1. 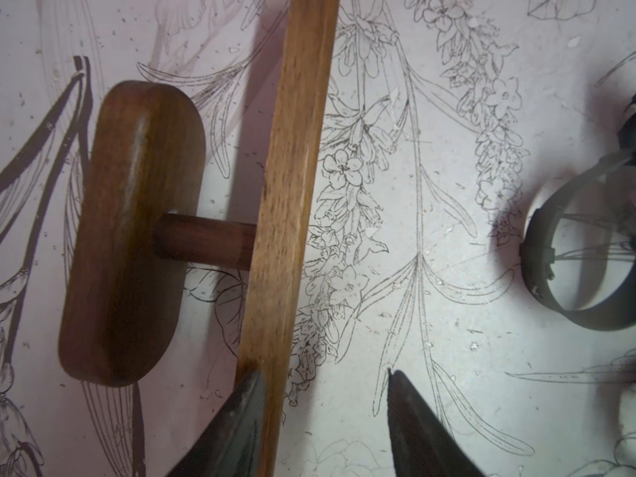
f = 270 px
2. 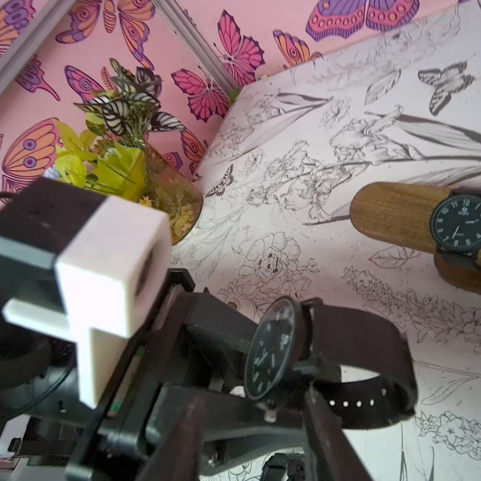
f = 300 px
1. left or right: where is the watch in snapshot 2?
right
